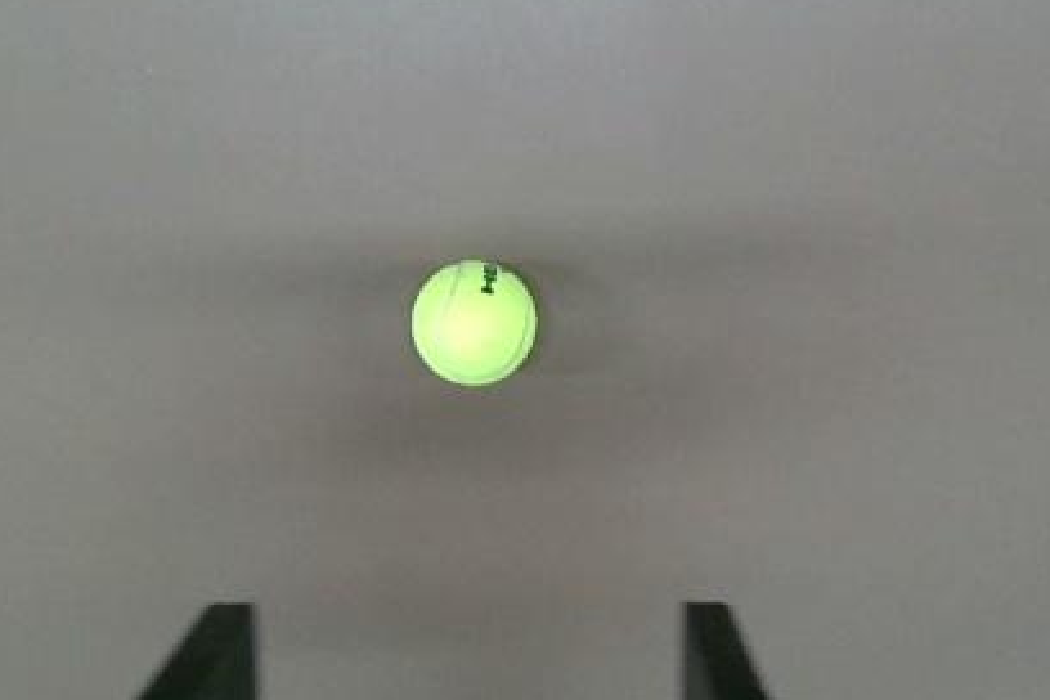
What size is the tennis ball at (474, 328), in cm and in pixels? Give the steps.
Actual size ≈ 6.3 cm
Edges: (474, 261), (474, 384)
Size in the image = 384 - 261 = 123 px
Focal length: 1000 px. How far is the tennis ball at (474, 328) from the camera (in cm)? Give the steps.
Distance from the camera = focal length * actual size / size in the image = 1000 * 6.3 / 123 = 51.2 cm
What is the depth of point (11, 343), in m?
0.569
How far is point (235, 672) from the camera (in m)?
0.155
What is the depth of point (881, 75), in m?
0.541
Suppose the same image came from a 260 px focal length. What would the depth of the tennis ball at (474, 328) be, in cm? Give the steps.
Distance from the camera = focal length * actual size / size in the image = 260 * 6.3 / 123 = 13.3 cm
